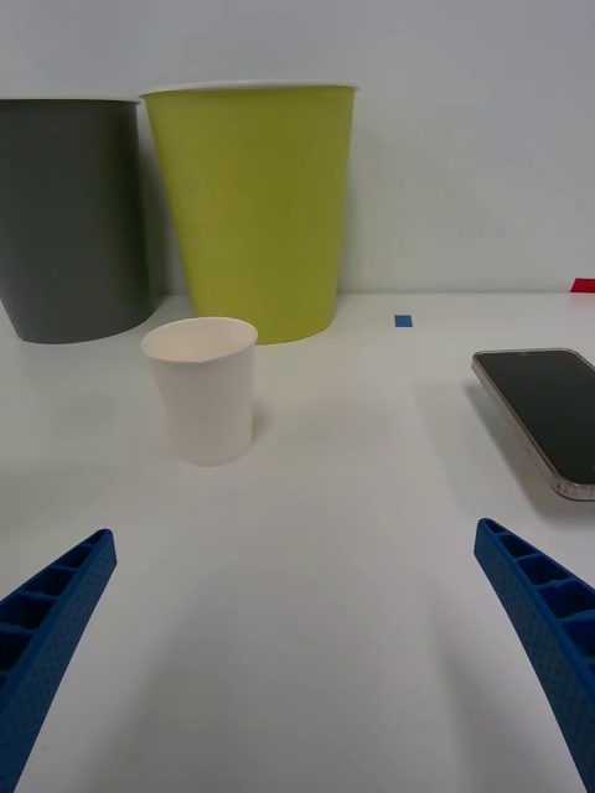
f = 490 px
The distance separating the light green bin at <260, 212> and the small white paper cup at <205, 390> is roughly 219 mm.
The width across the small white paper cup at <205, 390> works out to 59 mm.
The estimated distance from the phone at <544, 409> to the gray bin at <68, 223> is 443 mm.
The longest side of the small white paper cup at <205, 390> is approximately 100 mm.
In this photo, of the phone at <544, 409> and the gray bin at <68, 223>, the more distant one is the gray bin.
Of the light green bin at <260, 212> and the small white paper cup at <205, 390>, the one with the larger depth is the light green bin.
